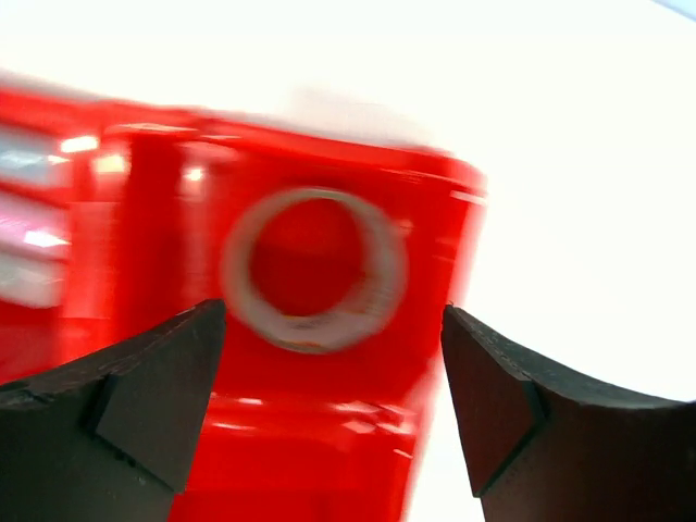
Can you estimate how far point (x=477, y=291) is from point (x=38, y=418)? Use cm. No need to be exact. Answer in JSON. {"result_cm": 26}
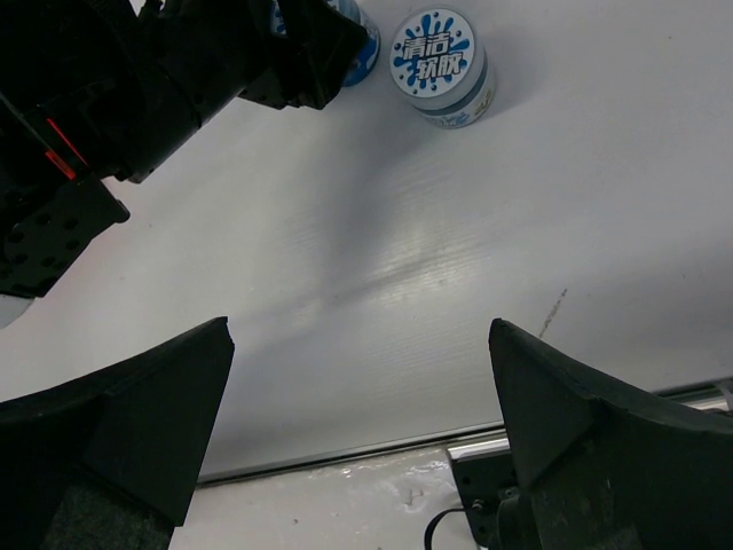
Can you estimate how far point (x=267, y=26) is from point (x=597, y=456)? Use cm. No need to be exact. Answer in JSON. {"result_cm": 27}
